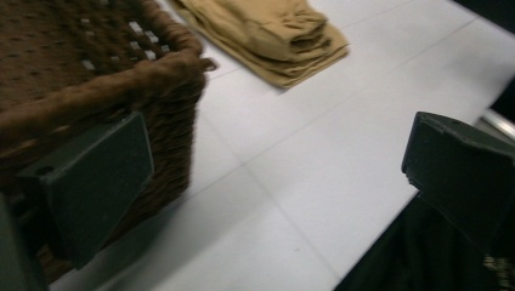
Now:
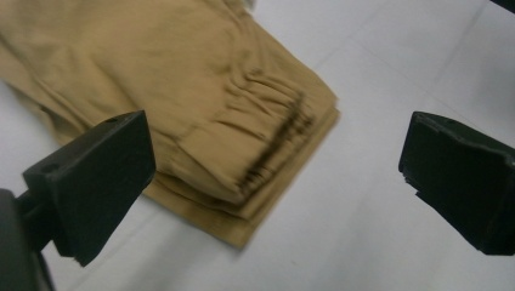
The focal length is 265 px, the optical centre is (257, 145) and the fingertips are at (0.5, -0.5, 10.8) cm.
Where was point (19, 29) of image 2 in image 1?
out of view
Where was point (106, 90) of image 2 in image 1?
[219, 10]
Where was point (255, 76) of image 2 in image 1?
[301, 12]
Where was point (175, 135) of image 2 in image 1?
[260, 22]
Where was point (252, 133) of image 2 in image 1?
[297, 27]
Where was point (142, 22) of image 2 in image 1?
out of view
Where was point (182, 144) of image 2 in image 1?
[264, 26]
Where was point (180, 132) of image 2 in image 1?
[263, 22]
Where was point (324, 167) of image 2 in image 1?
[334, 73]
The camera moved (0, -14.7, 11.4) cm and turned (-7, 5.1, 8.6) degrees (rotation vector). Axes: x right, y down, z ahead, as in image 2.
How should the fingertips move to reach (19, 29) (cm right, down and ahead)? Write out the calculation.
Same point in image 1: out of view, so can't triangulate
Depth by eye ~ 16.1 cm
Right of the camera ~ -14.6 cm
Down from the camera ~ -7.2 cm
Offset = (right, down, depth) - fingertips = (-14.6, -7.2, 16.1) - (0.5, -0.5, 10.8) = (-15.1, -6.7, 5.3) cm
Between the fingers? no
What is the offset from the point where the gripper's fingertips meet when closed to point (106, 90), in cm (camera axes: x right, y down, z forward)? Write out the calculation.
Same point in image 1: (219, 10)
Lens distortion: small
With the camera's turn undone = (219, 10) rotated by (7, -5.1, -8.6) degrees = (166, -27)
Shift in y = -27 - 90 = -117 px
Pixels from centre = -27 - 145 = -172 px
Depth = (focal length * move down - pixels from centre * move ahead) / shift = (265 * (-14.7) - (-172) * 11.4) / (-117) = (-3895.5 - (-1960.8)) / (-117) = -1934.7 / (-117) = 16.5 cm
Right of the camera ~ -9.5 cm
Down from the camera ~ -3.5 cm
Offset = (right, down, depth) - fingertips = (-9.5, -3.5, 16.5) - (0.5, -0.5, 10.8) = (-10.0, -3.0, 5.7) cm
Between the fingers? no
